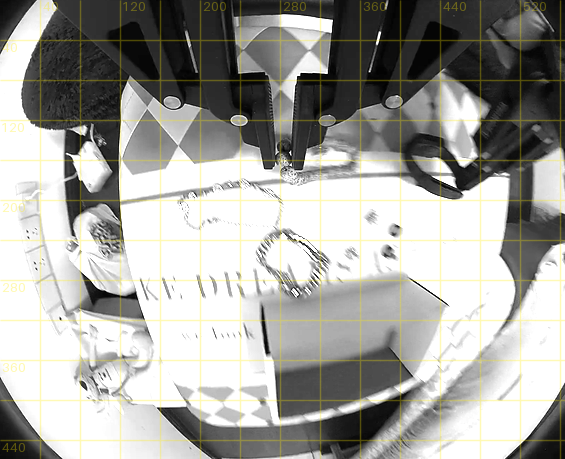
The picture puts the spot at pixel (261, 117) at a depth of 0.076 m.
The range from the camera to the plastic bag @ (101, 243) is 0.399 m.
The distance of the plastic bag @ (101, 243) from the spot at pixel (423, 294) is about 0.638 m.
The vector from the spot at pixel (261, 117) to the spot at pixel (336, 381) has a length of 0.276 m.
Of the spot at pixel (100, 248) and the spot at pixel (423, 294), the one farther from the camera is the spot at pixel (100, 248).
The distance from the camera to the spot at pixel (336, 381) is 0.203 m.
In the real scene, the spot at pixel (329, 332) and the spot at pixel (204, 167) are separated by 0.166 m, point to point.
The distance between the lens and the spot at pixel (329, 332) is 0.153 m.
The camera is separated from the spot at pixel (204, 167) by 0.167 m.
